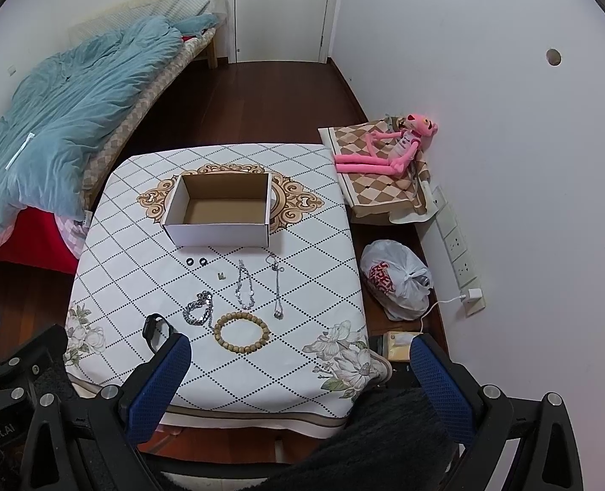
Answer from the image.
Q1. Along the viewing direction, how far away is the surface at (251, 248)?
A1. Roughly 465 mm from the viewpoint.

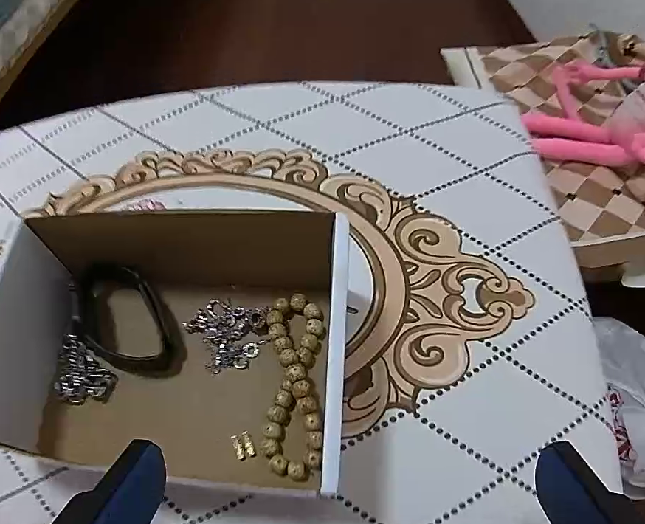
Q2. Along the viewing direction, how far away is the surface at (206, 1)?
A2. Roughly 1361 mm from the viewpoint.

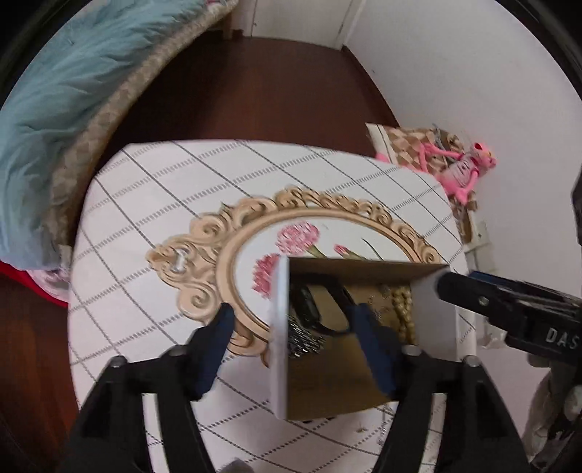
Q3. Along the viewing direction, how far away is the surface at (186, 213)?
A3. Roughly 227 mm from the viewpoint.

